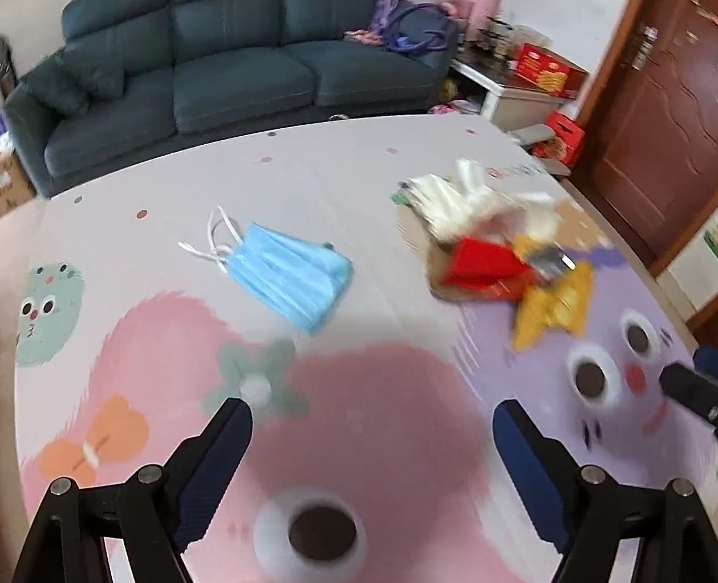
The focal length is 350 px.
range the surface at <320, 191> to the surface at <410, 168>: 11.7 cm.
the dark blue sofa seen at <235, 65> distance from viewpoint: 135.5 cm.
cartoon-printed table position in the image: <372, 459>
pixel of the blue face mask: <292, 276>
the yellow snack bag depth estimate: 25.7 cm.
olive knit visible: No.
